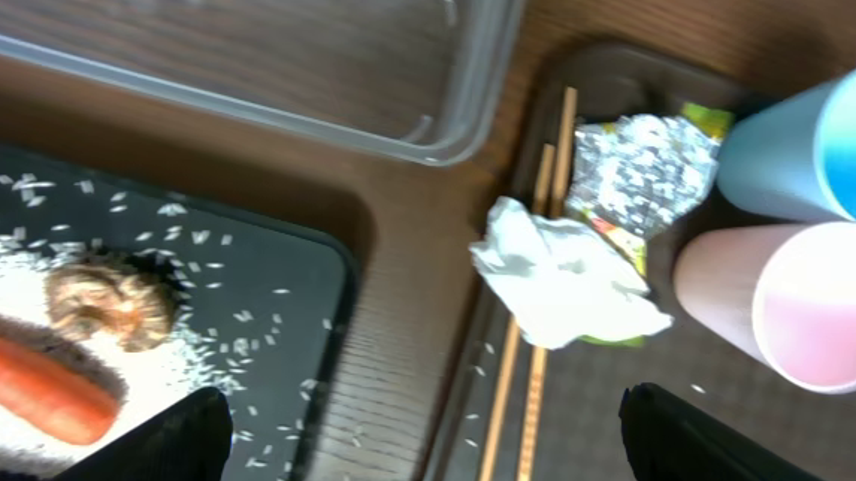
Turn the image upside down: which of the pink cup at column 791, row 286 or the light blue cup at column 810, row 156 would now appear lower? Return JSON.
=> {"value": "the light blue cup"}
Ranking the objects by how close they appear to the image's bottom edge, closest first, does the light blue cup at column 810, row 156 rank above the pink cup at column 791, row 286? Return JSON.
=> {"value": "no"}
In photo terms, if a rope tied to the pink cup at column 791, row 286 is pulled rightwards, does the pink cup at column 791, row 286 move toward the centre or away from the centre? Return JSON.
=> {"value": "away from the centre"}
If the robot shifts sideways to the camera's right, does it go away from or toward the white napkin at column 571, row 290? Return JSON.
=> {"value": "toward"}
